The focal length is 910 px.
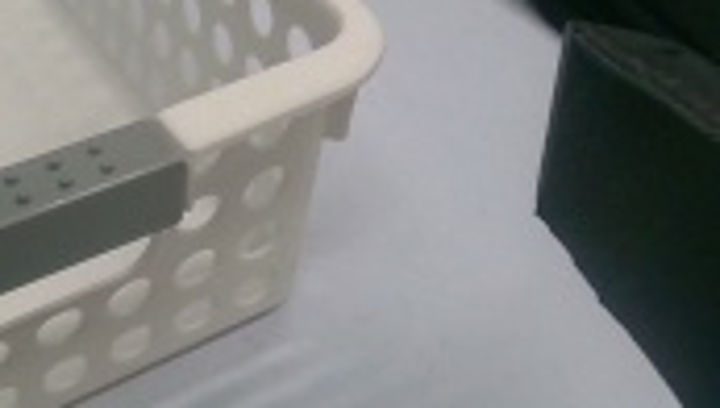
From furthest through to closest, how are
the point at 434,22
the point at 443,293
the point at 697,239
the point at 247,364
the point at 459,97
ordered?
1. the point at 434,22
2. the point at 459,97
3. the point at 443,293
4. the point at 247,364
5. the point at 697,239

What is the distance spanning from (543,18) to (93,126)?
0.152 metres

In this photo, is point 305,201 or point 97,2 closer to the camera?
point 305,201

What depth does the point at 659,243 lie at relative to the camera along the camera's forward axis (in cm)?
9.6

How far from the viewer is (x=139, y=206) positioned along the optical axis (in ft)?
0.427

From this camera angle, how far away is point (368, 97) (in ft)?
0.862

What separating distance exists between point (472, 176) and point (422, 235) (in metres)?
0.027

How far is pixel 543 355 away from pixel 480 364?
0.014m

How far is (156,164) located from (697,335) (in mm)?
73

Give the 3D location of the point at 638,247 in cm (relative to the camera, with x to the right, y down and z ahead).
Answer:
(2.8, 0.4, 10.0)

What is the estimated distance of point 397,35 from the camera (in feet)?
0.940

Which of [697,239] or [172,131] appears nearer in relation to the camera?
[697,239]

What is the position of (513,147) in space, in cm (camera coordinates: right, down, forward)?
(4.0, -1.6, 25.5)

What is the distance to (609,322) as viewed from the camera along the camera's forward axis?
0.217 metres

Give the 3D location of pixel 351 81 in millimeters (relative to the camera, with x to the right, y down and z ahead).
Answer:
(-2, -20, 147)

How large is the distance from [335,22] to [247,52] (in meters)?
0.036

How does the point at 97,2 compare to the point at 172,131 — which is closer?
the point at 172,131

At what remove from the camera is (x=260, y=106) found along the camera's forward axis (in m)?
0.139

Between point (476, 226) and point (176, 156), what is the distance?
0.117m

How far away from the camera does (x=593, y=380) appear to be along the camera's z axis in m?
0.205

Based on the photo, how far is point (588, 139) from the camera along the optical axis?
0.106 metres

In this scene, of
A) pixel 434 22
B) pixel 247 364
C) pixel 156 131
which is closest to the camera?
pixel 156 131

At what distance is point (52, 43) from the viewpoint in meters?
0.261
